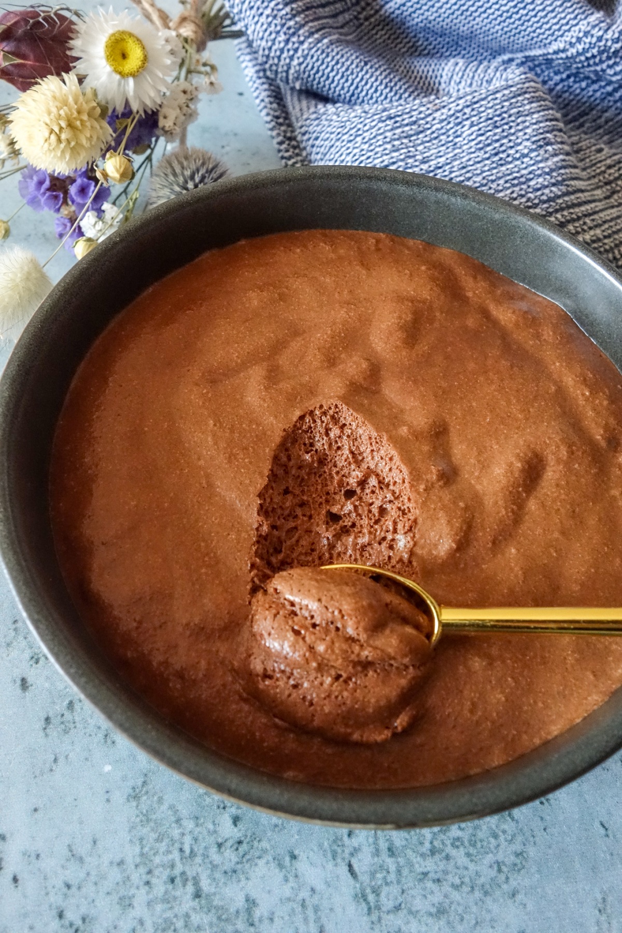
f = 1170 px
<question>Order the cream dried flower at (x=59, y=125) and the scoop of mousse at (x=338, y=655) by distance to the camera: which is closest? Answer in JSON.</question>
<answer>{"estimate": "scoop of mousse"}</answer>
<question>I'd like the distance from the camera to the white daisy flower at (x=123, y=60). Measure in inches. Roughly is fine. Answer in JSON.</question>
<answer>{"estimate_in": 16}</answer>
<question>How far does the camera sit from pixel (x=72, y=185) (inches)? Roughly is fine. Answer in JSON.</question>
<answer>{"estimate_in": 17}</answer>
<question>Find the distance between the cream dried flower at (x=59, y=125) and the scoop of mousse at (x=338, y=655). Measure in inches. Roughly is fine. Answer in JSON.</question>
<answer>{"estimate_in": 8}</answer>
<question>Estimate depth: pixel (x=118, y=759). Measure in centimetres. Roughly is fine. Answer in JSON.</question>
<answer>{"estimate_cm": 37}</answer>
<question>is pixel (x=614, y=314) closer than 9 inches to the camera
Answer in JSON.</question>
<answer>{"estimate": false}</answer>
